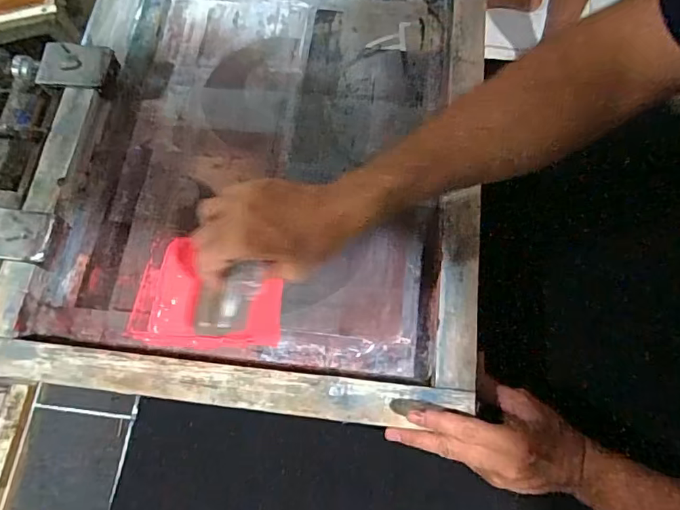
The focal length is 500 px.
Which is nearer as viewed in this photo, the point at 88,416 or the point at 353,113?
the point at 88,416

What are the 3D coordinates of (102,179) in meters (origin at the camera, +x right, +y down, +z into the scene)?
(-0.268, -0.087, 0.560)

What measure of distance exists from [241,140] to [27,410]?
13.95 inches

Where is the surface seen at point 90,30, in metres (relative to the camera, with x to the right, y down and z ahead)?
(-0.298, -0.269, 0.586)

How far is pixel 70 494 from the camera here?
474 mm

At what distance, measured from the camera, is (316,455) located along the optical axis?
51.7cm

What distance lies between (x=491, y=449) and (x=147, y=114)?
50.7 centimetres

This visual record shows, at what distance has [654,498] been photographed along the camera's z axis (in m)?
0.376

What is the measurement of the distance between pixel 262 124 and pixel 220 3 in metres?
0.193

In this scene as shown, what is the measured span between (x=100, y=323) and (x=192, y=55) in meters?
0.336

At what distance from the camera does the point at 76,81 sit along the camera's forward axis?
55.3 cm

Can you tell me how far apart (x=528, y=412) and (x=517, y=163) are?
8.59 inches

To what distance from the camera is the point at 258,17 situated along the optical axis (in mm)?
625

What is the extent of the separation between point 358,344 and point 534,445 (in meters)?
0.176

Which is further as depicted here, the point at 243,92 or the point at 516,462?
the point at 243,92

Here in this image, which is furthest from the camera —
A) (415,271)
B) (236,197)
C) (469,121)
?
(415,271)

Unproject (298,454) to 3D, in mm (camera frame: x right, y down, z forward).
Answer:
(-42, 203, 516)

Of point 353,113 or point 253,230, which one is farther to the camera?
point 353,113

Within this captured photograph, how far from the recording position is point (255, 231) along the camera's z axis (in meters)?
0.391

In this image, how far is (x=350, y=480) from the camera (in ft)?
1.656

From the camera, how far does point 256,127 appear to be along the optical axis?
0.576 m

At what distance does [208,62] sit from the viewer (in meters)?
0.604

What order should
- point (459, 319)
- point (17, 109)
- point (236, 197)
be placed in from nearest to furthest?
point (236, 197) < point (459, 319) < point (17, 109)
